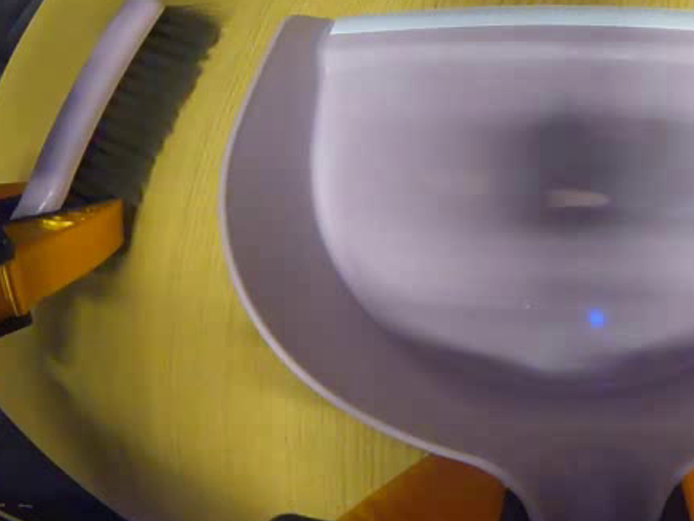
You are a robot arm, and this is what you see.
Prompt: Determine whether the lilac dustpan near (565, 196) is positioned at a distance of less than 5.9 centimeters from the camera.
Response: No

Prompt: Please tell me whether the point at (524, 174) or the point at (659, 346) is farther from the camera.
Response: The point at (524, 174)

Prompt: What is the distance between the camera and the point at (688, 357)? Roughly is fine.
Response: 12 centimeters

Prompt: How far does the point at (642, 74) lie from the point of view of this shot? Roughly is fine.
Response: 12 centimeters

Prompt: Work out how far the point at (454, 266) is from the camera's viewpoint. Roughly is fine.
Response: 15 centimeters

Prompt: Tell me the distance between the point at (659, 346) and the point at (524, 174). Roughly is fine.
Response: 7 centimeters

